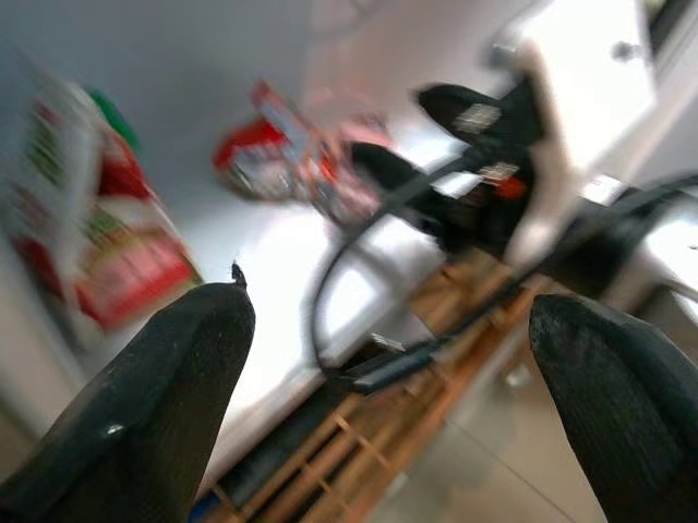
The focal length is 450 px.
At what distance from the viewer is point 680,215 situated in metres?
0.170

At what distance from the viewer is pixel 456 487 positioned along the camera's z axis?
0.848 meters

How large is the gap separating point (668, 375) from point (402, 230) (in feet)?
0.729

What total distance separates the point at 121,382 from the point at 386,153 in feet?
0.694

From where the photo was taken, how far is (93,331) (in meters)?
0.183

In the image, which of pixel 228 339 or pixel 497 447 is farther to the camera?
pixel 497 447

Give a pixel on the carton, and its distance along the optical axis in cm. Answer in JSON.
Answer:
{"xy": [98, 218], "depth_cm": 16.9}

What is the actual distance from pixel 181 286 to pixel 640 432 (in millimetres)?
194

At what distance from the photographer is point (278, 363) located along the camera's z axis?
0.685 feet

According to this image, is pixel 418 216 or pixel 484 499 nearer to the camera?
pixel 418 216

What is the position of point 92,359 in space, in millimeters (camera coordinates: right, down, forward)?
(-110, 41, 187)

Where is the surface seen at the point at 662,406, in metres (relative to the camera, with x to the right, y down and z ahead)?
(0.044, 0.020, 0.061)

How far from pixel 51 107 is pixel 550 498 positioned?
1.007 metres

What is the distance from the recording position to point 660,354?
67mm

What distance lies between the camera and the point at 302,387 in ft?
0.672

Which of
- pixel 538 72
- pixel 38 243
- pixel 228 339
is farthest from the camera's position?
pixel 38 243

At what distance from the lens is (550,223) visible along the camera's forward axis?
179 mm

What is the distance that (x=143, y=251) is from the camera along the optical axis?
0.190 metres
